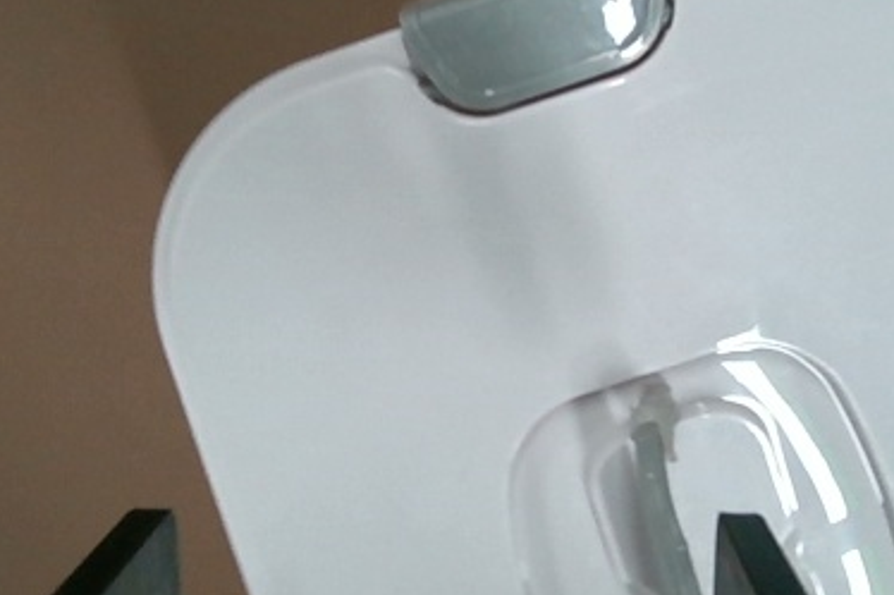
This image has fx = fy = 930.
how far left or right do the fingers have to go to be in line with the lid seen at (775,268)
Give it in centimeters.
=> right: 7.8
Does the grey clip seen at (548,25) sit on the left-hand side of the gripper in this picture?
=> no
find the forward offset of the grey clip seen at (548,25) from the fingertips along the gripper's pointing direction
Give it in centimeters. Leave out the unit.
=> 6.8
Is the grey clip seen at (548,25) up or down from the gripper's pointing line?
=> up
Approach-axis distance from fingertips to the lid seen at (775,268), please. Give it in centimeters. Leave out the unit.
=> 7.1
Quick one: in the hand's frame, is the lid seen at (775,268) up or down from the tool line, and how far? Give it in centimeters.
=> up: 4.2
